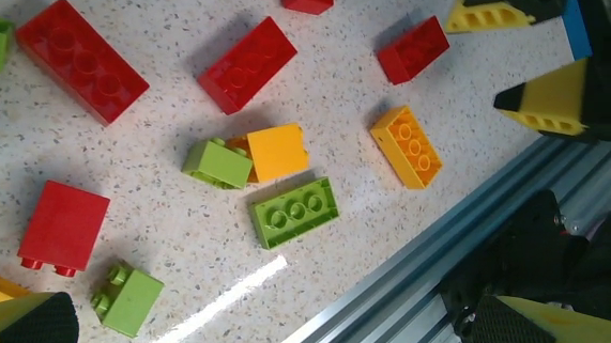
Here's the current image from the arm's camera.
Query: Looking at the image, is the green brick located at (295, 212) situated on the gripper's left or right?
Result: Right
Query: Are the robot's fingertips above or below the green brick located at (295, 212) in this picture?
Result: Below
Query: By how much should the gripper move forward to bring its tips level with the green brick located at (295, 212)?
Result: Approx. 18.2 centimetres
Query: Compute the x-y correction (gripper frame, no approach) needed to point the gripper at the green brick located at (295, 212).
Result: Right by 1.5 centimetres, down by 9.4 centimetres
